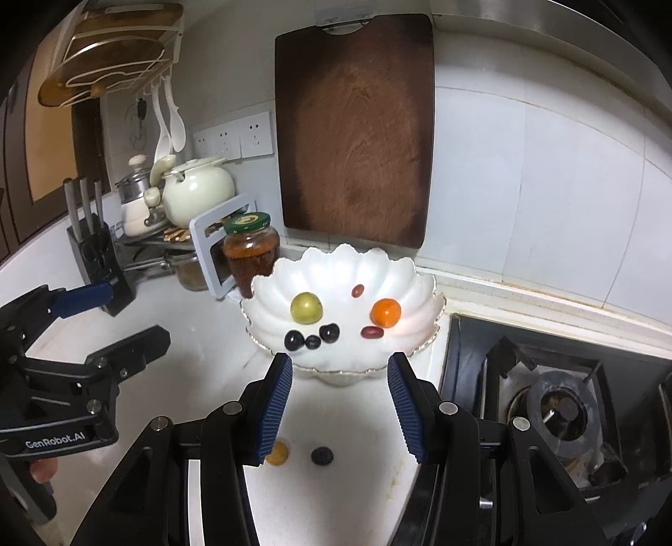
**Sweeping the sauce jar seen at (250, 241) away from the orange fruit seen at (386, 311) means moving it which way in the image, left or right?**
left

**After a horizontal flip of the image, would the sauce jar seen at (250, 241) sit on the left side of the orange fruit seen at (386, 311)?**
no

